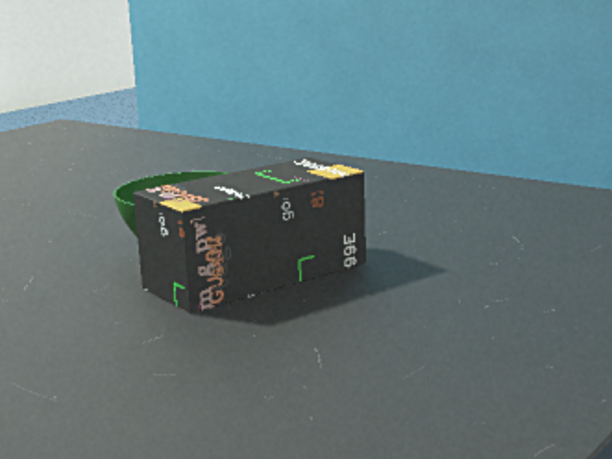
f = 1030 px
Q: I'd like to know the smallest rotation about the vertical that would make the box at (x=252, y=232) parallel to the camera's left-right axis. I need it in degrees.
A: 37
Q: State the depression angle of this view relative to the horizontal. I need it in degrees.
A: 17
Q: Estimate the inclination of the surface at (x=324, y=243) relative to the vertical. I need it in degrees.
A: 0
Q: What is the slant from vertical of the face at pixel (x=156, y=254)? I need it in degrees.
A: 0
